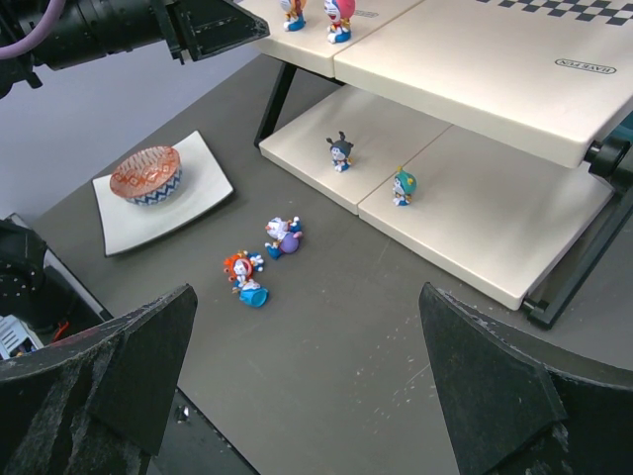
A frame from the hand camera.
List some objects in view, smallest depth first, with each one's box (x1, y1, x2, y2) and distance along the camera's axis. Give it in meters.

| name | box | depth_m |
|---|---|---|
| small cartoon figurine | [393, 166, 417, 206] | 0.475 |
| small cartoon figurine | [224, 250, 268, 308] | 0.498 |
| small cartoon figurine | [265, 217, 303, 260] | 0.511 |
| small cartoon figurine | [326, 132, 354, 172] | 0.542 |
| white square plate | [93, 132, 233, 256] | 0.610 |
| orange patterned bowl | [110, 146, 182, 206] | 0.647 |

